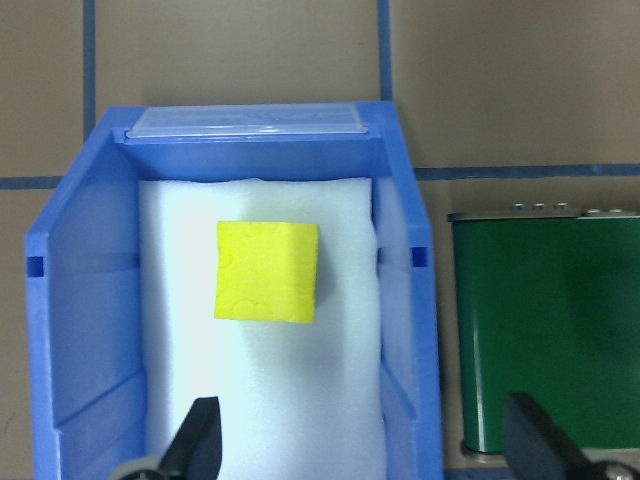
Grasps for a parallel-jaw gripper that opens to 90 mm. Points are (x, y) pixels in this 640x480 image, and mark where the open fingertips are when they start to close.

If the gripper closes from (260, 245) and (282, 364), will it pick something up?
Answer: No

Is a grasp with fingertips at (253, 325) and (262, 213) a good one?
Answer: Yes

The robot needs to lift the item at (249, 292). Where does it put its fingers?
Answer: [[210, 266], [333, 273]]

